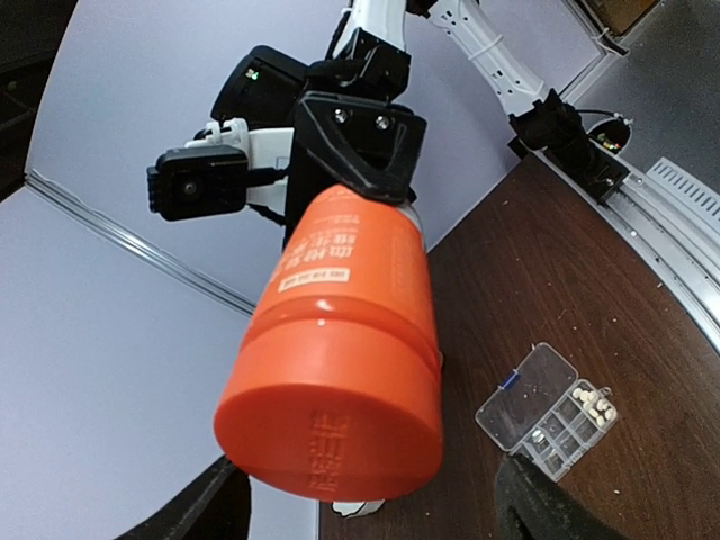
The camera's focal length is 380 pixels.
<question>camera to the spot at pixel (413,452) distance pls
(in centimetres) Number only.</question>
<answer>7.1</answer>
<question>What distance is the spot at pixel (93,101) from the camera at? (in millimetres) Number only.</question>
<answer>609</answer>
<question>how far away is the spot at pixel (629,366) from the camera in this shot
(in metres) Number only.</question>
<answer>0.338</answer>
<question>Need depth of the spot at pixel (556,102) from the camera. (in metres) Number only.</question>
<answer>0.440</answer>
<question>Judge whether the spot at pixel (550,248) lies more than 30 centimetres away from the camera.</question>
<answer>Yes.</answer>
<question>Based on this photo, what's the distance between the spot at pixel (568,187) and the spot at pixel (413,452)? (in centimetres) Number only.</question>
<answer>59.4</answer>
